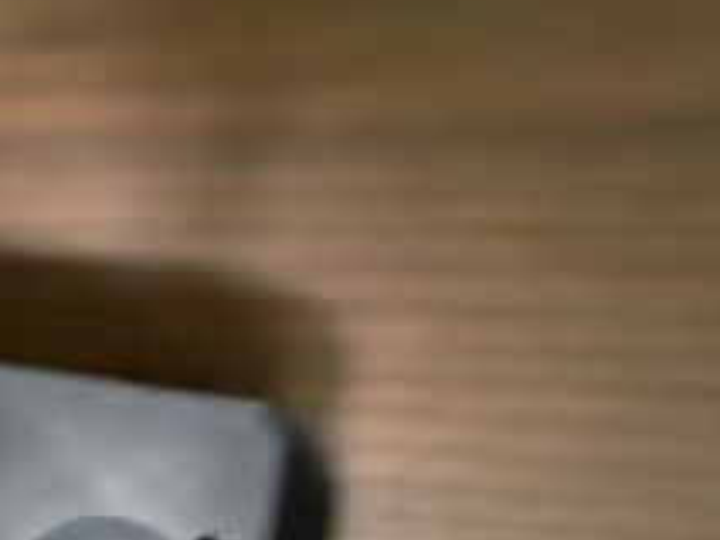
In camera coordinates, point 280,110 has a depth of 27 cm.
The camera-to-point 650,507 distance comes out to 29 cm.
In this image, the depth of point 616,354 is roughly 29 cm.
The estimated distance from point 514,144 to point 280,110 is 6 cm.
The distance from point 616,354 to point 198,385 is 10 cm.
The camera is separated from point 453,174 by 28 cm.
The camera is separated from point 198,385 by 27 cm.
